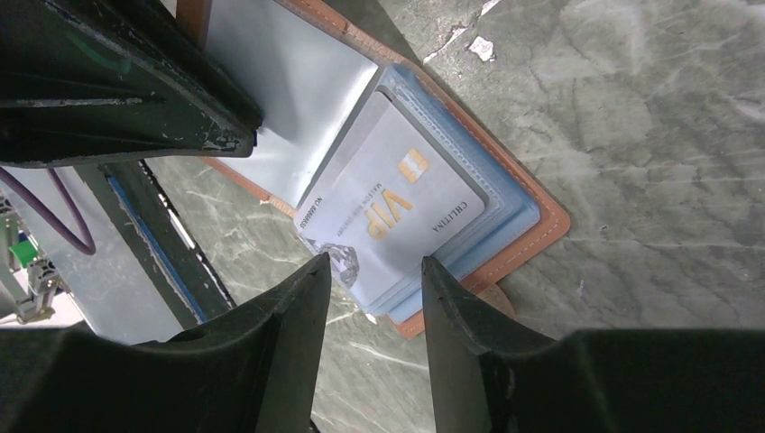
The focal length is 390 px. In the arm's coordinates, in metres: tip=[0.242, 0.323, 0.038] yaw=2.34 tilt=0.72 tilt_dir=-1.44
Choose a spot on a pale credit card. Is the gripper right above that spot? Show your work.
Pale credit card: at (397, 203)
Where the gripper would land: (392, 250)
Gap right in the picture ≈ 0.002 m
Gap up in the picture ≈ 0.021 m
Picture right, in the arm's axes = (cos(yaw), sin(yaw)) = (cos(2.34), sin(2.34)) = (-0.696, 0.718)
Picture up, in the arm's axes = (-sin(yaw), cos(yaw)) = (-0.718, -0.696)
Move = gap right × picture right + gap up × picture up = 0.002 × (-0.696, 0.718) + 0.021 × (-0.718, -0.696) = (-0.016, -0.013) m
Goal = tip + move = (0.242, 0.323) + (-0.016, -0.013) = (0.226, 0.310) m
Length of the move = √((-0.016)² + (-0.013)²) = 0.021 m
Lined up (within 0.02 m)? 0.021 ≥ 0.02, so no
